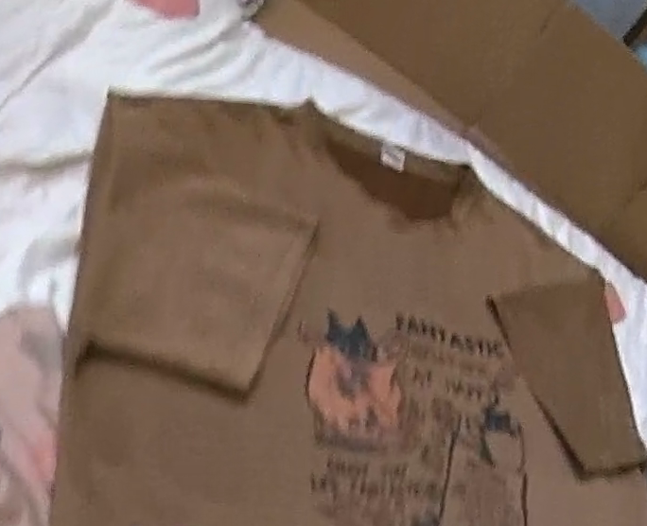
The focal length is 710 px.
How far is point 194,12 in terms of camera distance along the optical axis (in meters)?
0.62

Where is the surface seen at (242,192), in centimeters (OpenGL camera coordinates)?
(-6.2, 5.6, -54.7)

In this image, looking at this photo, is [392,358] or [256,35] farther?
[256,35]

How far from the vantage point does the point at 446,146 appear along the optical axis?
753 mm

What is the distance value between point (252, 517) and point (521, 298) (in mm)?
367

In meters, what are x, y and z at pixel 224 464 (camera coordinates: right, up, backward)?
(-0.056, -0.118, -0.393)

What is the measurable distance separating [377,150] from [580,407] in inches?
11.71

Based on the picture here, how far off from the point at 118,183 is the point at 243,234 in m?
0.10

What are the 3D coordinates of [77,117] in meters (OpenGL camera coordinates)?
(-0.186, 0.118, -0.514)

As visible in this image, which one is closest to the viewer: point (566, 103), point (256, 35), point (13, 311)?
point (13, 311)

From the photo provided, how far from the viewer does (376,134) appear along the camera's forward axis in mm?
693

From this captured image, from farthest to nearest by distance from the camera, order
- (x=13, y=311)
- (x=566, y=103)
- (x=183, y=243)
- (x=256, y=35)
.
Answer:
1. (x=566, y=103)
2. (x=256, y=35)
3. (x=183, y=243)
4. (x=13, y=311)

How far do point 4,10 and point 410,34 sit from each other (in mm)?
498

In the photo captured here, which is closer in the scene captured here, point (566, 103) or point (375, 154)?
point (375, 154)

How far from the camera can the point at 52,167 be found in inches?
18.63

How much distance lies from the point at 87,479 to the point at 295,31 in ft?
2.10

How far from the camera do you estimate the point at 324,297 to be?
1.711 ft

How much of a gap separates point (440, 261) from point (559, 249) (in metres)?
0.18

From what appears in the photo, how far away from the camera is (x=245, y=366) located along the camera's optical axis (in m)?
0.45

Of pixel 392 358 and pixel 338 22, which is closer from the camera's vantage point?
pixel 392 358

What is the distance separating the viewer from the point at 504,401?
550mm

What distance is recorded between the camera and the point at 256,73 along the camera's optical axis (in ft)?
2.19

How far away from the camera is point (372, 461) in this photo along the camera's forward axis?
44.9 centimetres
